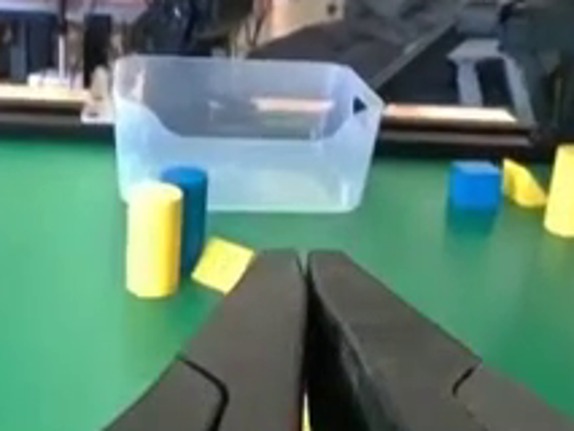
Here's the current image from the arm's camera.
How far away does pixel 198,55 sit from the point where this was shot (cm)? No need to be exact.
It's 74 centimetres away.
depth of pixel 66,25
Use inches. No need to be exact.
I'd estimate 67 inches.
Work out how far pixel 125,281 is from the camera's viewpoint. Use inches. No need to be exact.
Estimated at 21 inches.
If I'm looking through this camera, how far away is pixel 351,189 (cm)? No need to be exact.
Roughly 64 centimetres from the viewpoint.
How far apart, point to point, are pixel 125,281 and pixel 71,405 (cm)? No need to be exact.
13 centimetres or so.
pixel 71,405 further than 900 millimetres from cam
No
